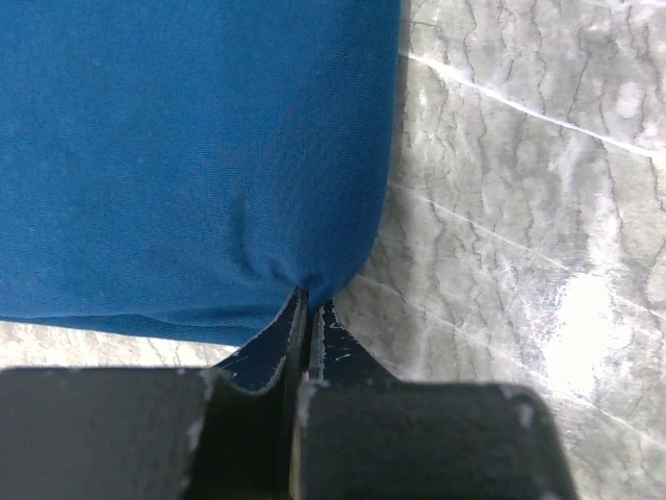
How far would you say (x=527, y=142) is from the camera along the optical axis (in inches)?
5.06

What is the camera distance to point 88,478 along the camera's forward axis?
2.9cm

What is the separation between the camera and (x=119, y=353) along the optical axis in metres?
0.184

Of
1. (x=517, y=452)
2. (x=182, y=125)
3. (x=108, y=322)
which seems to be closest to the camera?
(x=517, y=452)

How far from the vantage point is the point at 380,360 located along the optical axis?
15.0cm

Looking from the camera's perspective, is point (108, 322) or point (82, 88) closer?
point (82, 88)

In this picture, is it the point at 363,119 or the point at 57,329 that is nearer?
the point at 363,119

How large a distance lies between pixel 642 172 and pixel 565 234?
28mm

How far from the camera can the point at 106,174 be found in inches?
6.38

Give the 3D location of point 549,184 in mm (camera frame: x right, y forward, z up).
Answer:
(69, 128, 21)

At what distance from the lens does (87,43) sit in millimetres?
154

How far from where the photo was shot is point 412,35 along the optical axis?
0.134m

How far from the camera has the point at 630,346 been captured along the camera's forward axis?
0.418 ft

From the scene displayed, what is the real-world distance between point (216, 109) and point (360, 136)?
0.054 metres

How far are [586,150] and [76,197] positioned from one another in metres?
0.189

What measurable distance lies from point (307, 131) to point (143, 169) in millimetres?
69

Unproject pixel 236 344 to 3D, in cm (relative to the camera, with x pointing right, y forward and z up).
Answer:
(-3.8, 16.1, -3.6)

